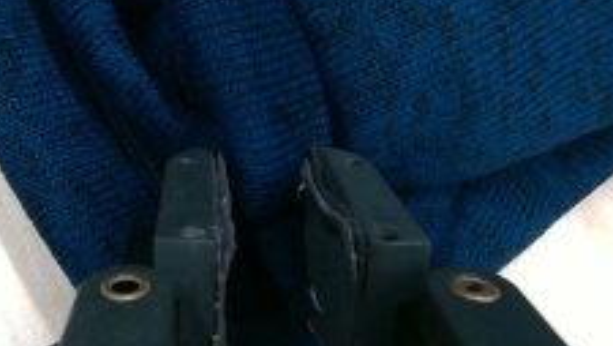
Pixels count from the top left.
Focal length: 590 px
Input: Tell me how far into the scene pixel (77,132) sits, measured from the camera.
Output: about 9.8 centimetres
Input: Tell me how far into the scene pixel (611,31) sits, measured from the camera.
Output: about 13.0 centimetres
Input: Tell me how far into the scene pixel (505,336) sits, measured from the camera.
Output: about 6.5 centimetres
